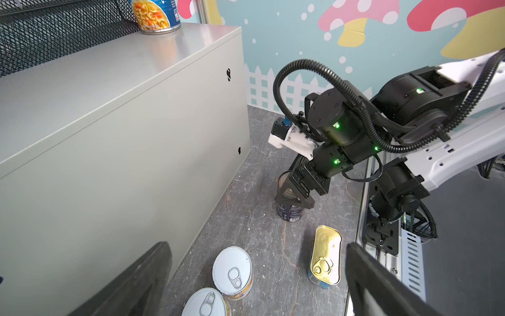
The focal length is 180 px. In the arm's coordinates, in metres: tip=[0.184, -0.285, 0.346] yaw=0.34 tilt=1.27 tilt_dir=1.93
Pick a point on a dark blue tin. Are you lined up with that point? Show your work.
Dark blue tin: pixel (289, 212)
Going straight down, the gripper lands: below the image
Error right in the image ≈ 0.069 m
Error up in the image ≈ 0.175 m
Image right, in the arm's axes = (cos(yaw), sin(yaw)) = (cos(0.34), sin(0.34)) = (0.943, 0.333)
Image up, in the arm's axes = (-sin(yaw), cos(yaw)) = (-0.333, 0.943)
Move = error right × image right + error up × image up = 0.069 × (0.943, 0.333) + 0.175 × (-0.333, 0.943) = (0.007, 0.188) m
Goal = tip + move = (0.184, -0.285) + (0.007, 0.188) = (0.191, -0.097) m
Distance to move = √(0.007² + 0.188²) = 0.188 m
Lined up (within 0.02 m)? 0.188 ≥ 0.02, so no
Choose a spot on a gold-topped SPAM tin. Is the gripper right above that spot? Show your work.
Gold-topped SPAM tin: pixel (326, 254)
Going straight down, the gripper lands: below the image
Error right in the image ≈ 0.130 m
Error up in the image ≈ 0.086 m
Image right, in the arm's axes = (cos(yaw), sin(yaw)) = (cos(0.34), sin(0.34)) = (0.943, 0.333)
Image up, in the arm's axes = (-sin(yaw), cos(yaw)) = (-0.333, 0.943)
Move = error right × image right + error up × image up = 0.130 × (0.943, 0.333) + 0.086 × (-0.333, 0.943) = (0.094, 0.124) m
Goal = tip + move = (0.184, -0.285) + (0.094, 0.124) = (0.278, -0.161) m
Distance to move = √(0.094² + 0.124²) = 0.156 m
Lined up (within 0.02 m)? 0.156 ≥ 0.02, so no
